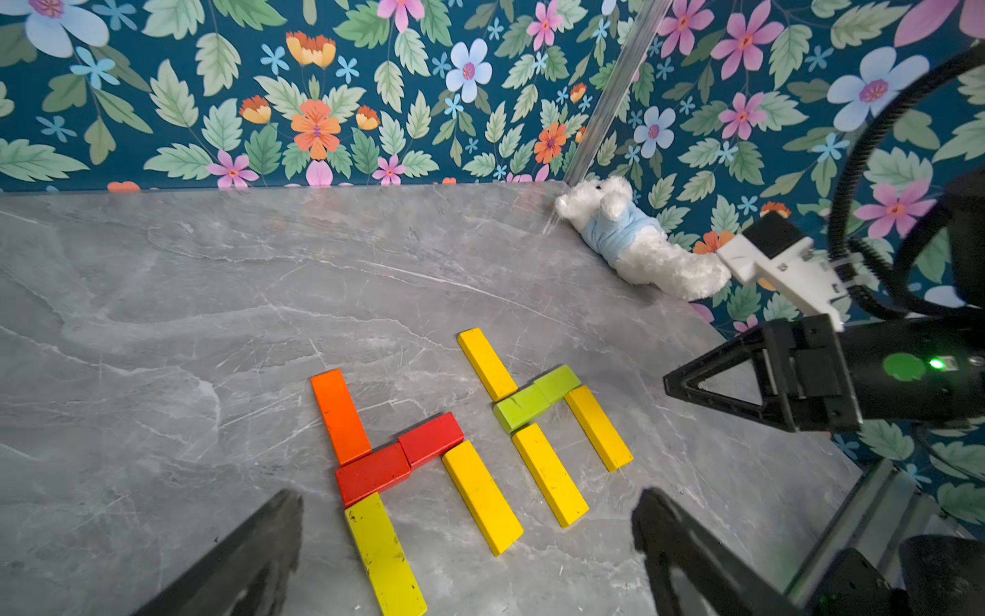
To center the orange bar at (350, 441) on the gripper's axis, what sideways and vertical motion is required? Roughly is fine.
left: 114 millimeters, down: 153 millimeters
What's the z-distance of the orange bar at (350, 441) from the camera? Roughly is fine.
313 millimeters
